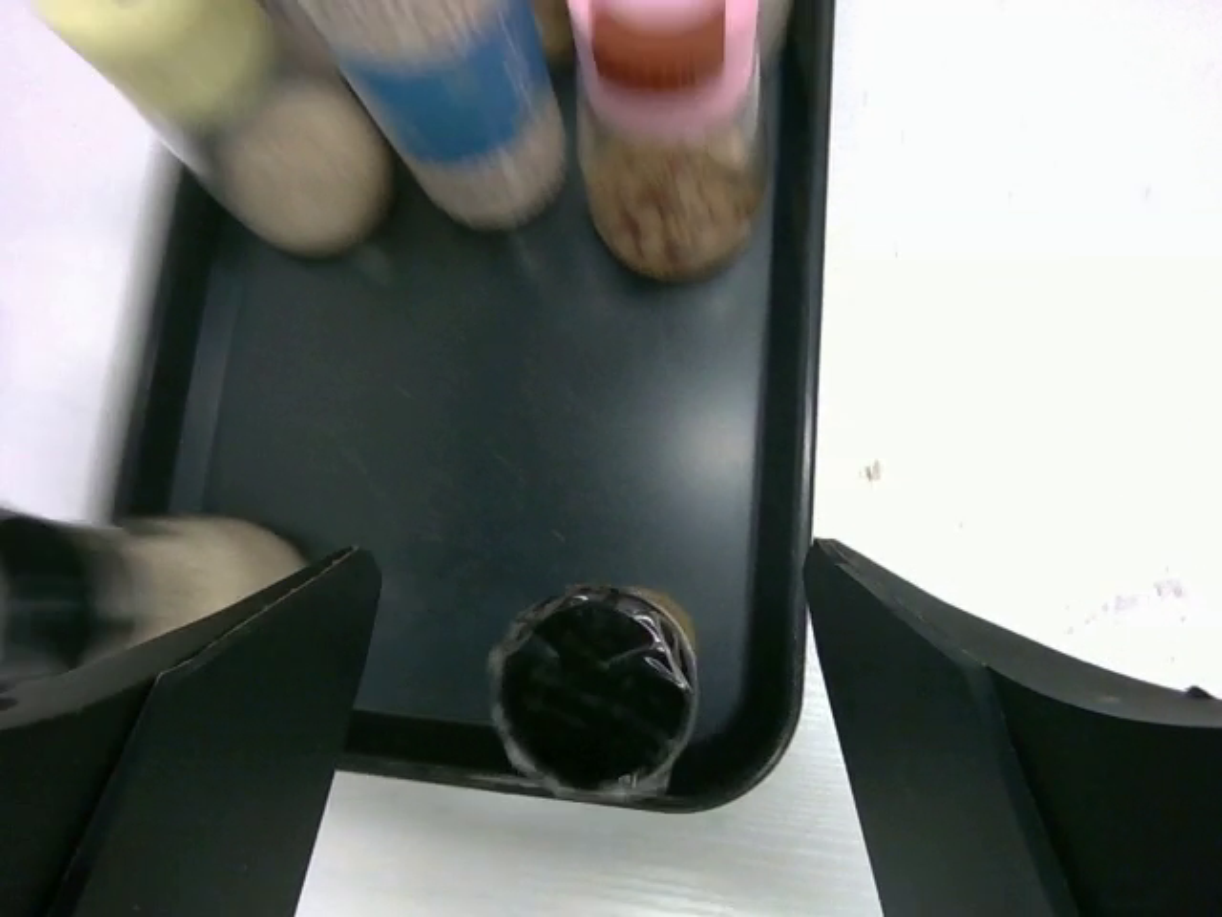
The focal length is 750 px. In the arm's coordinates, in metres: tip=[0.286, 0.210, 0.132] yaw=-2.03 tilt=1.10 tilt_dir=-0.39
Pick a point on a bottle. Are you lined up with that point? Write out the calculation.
Bottle: at (673, 151)
Going straight down, the gripper lands at: (644, 591)
Error right in the image ≈ 0.018 m
Error up in the image ≈ 0.113 m
Image right, in the arm's axes = (cos(yaw), sin(yaw)) = (cos(-2.03), sin(-2.03)) = (-0.443, -0.896)
Image up, in the arm's axes = (-sin(yaw), cos(yaw)) = (0.896, -0.443)
Move = error right × image right + error up × image up = 0.018 × (-0.443, -0.896) + 0.113 × (0.896, -0.443) = (0.093, -0.066) m
Goal = tip + move = (0.286, 0.210) + (0.093, -0.066) = (0.379, 0.144) m
Length of the move = √(0.093² + (-0.066)²) = 0.114 m
Lined up (within 0.02 m)? 0.114 ≥ 0.02, so no
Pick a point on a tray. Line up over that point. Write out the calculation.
Tray: at (506, 415)
Going straight down, the gripper lands at: (644, 591)
Error right in the image ≈ -0.048 m
Error up in the image ≈ 0.062 m
Image right, in the arm's axes = (cos(yaw), sin(yaw)) = (cos(-2.03), sin(-2.03)) = (-0.443, -0.896)
Image up, in the arm's axes = (-sin(yaw), cos(yaw)) = (0.896, -0.443)
Move = error right × image right + error up × image up = -0.048 × (-0.443, -0.896) + 0.062 × (0.896, -0.443) = (0.077, 0.016) m
Goal = tip + move = (0.286, 0.210) + (0.077, 0.016) = (0.363, 0.226) m
Length of the move = √(0.077² + 0.016²) = 0.079 m
Lined up before the move (within 0.02 m)? 0.079 ≥ 0.02, so no
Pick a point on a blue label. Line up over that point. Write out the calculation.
Blue label: at (461, 106)
Going straight down, the gripper lands at: (644, 591)
Error right in the image ≈ -0.044 m
Error up in the image ≈ 0.136 m
Image right, in the arm's axes = (cos(yaw), sin(yaw)) = (cos(-2.03), sin(-2.03)) = (-0.443, -0.896)
Image up, in the arm's axes = (-sin(yaw), cos(yaw)) = (0.896, -0.443)
Move = error right × image right + error up × image up = -0.044 × (-0.443, -0.896) + 0.136 × (0.896, -0.443) = (0.141, -0.021) m
Goal = tip + move = (0.286, 0.210) + (0.141, -0.021) = (0.427, 0.189) m
Length of the move = √(0.141² + (-0.021)²) = 0.143 m
Lined up before the move (within 0.02 m)? 0.143 ≥ 0.02, so no
